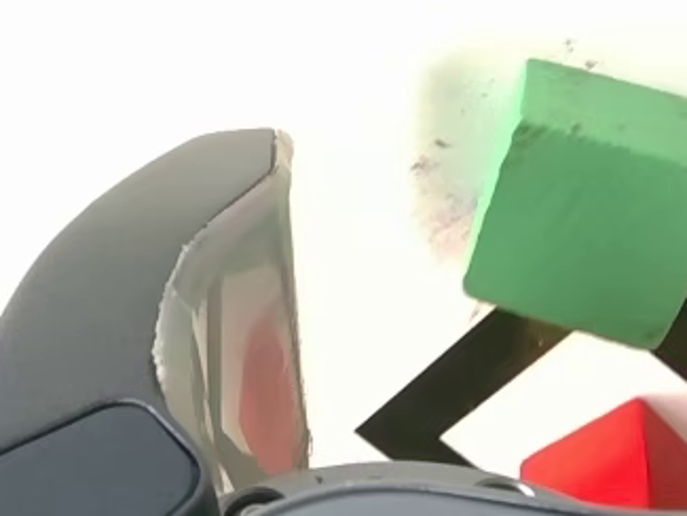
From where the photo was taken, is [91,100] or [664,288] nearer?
[664,288]

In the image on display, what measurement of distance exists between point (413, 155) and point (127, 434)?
141 mm

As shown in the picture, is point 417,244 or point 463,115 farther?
point 417,244

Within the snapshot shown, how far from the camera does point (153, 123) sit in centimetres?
21.3

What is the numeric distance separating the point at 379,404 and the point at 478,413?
28 millimetres

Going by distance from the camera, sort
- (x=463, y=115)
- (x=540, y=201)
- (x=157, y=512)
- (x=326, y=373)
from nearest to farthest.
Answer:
(x=157, y=512) < (x=540, y=201) < (x=463, y=115) < (x=326, y=373)

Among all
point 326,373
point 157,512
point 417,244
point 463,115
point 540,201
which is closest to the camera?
point 157,512

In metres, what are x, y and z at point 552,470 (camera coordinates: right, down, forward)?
(0.055, 0.056, 0.225)

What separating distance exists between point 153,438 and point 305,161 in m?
0.144

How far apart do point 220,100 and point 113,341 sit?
135 millimetres

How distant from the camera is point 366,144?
0.202 metres

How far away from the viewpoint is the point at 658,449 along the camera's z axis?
207mm

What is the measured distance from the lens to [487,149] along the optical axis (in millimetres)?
196

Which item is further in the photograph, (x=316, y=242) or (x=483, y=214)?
(x=316, y=242)

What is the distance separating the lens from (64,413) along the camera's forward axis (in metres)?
0.073

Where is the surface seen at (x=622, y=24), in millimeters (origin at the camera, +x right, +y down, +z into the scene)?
(59, -49, 176)

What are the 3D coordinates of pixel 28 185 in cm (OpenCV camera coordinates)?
(-9.1, -2.1, 23.3)

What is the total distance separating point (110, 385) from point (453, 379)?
6.54 inches

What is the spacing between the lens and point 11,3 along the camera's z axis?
0.673 feet

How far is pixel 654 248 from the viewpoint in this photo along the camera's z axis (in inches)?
6.13

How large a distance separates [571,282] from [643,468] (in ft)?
0.207

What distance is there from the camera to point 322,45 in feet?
0.631

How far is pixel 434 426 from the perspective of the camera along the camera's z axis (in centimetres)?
24.1
